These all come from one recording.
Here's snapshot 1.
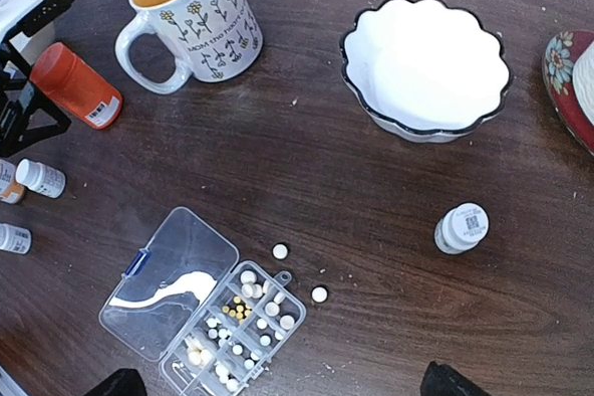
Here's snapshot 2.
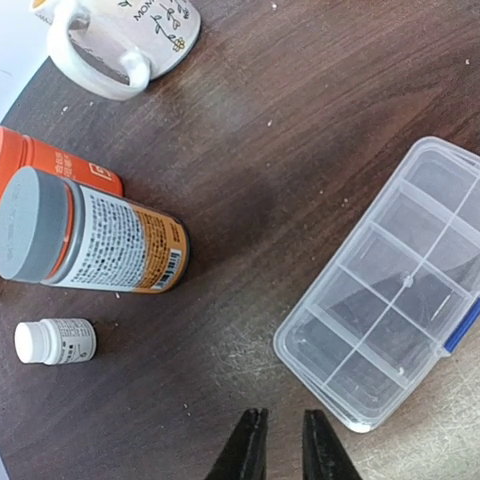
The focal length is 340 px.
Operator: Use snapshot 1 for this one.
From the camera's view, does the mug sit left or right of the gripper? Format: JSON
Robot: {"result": "left"}
